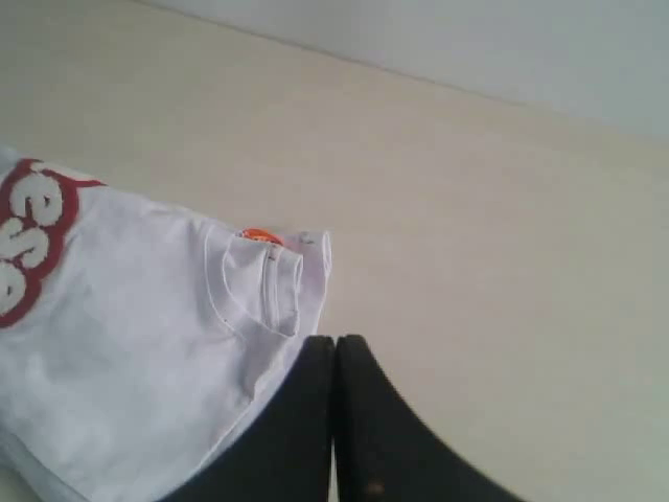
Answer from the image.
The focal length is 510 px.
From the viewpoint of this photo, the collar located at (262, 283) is 42 centimeters away.
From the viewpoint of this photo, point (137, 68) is 53 centimeters away.
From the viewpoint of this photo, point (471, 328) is 41 centimeters away.
